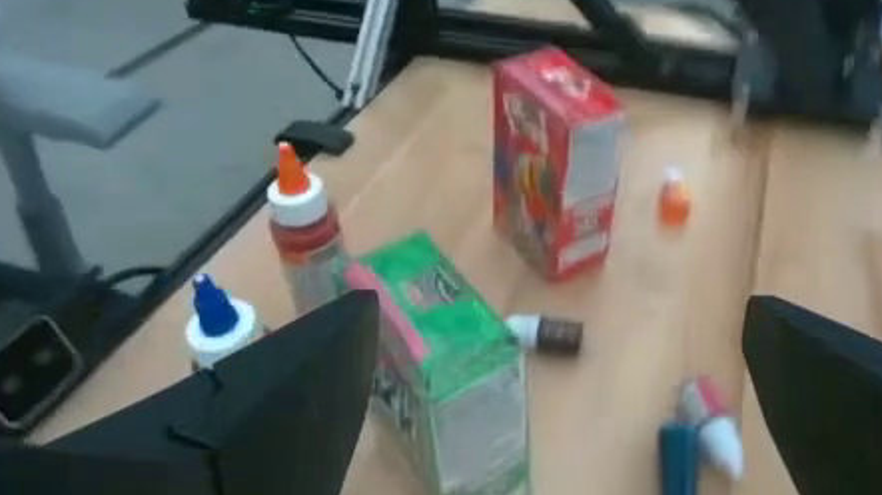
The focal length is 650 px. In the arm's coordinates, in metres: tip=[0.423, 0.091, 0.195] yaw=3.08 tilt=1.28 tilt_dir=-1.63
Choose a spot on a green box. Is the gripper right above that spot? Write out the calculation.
Green box: at (459, 372)
Where the gripper would land: below the picture
Gap right in the picture ≈ -0.028 m
Gap up in the picture ≈ 0.055 m
Picture right, in the arm's axes = (cos(yaw), sin(yaw)) = (cos(3.08), sin(3.08)) = (-0.998, 0.062)
Picture up, in the arm's axes = (-sin(yaw), cos(yaw)) = (-0.062, -0.998)
Move = gap right * picture right + gap up * picture up = -0.028 * (-0.998, 0.062) + 0.055 * (-0.062, -0.998) = (0.025, -0.057) m
Target = tip + move = (0.423, 0.091) + (0.025, -0.057) = (0.448, 0.034) m
Distance to move = sqrt(0.025^2 + (-0.057)^2) = 0.062 m
Lined up (within 0.02 m)? 0.062 >= 0.02, so no
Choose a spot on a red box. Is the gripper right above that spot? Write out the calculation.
Red box: at (559, 160)
Where the gripper would land: below the picture
Gap right in the picture ≈ 0.012 m
Gap up in the picture ≈ 0.210 m
Picture right, in the arm's axes = (cos(yaw), sin(yaw)) = (cos(3.08), sin(3.08)) = (-0.998, 0.062)
Picture up, in the arm's axes = (-sin(yaw), cos(yaw)) = (-0.062, -0.998)
Move = gap right * picture right + gap up * picture up = 0.012 * (-0.998, 0.062) + 0.210 * (-0.062, -0.998) = (-0.025, -0.209) m
Target = tip + move = (0.423, 0.091) + (-0.025, -0.209) = (0.398, -0.118) m
Distance to move = sqrt((-0.025)^2 + (-0.209)^2) = 0.210 m
Lined up (within 0.02 m)? 0.210 >= 0.02, so no
